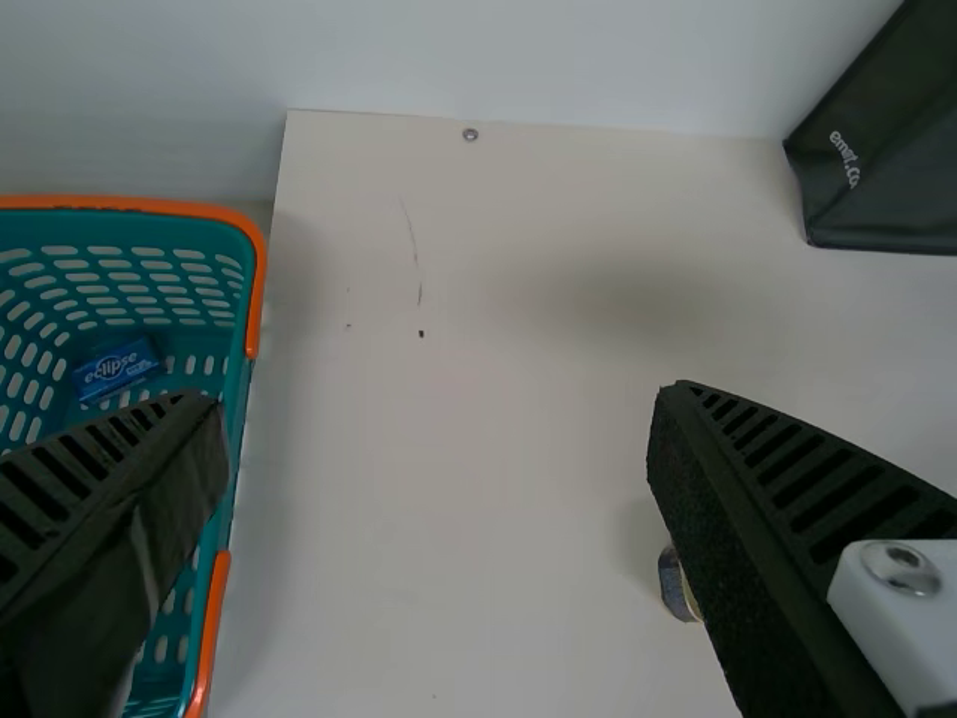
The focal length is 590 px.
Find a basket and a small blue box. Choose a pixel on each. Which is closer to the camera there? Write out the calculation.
Basket: at (97, 269), depth ~ 49.2 cm
Small blue box: at (124, 365), depth ~ 55.4 cm
Comparison: 49.2 < 55.4
Closer: basket
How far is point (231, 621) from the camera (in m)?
0.377
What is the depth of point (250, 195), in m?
0.641
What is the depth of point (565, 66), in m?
0.524
